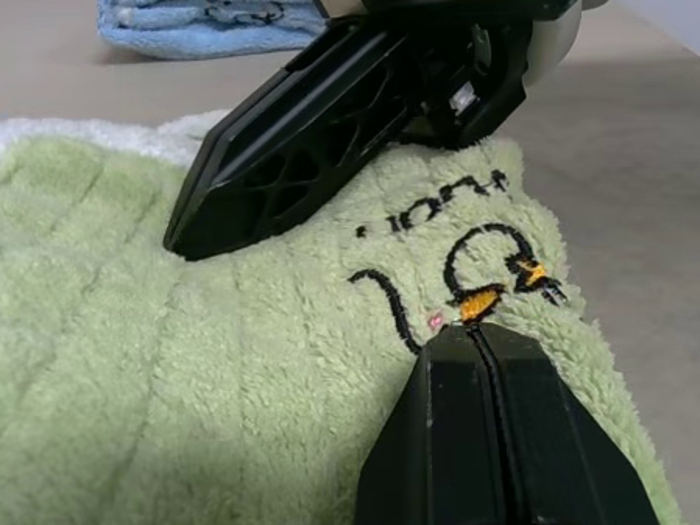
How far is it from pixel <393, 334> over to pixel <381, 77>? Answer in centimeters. 7.1 cm
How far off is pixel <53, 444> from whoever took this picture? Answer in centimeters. 8.1 cm
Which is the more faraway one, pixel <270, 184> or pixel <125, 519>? pixel <270, 184>
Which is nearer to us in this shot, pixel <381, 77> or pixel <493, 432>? pixel <493, 432>
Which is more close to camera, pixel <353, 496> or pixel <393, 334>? pixel <353, 496>
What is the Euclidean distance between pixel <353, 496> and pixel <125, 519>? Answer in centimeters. 2.8 cm
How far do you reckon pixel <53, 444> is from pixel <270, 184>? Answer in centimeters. 7.6 cm
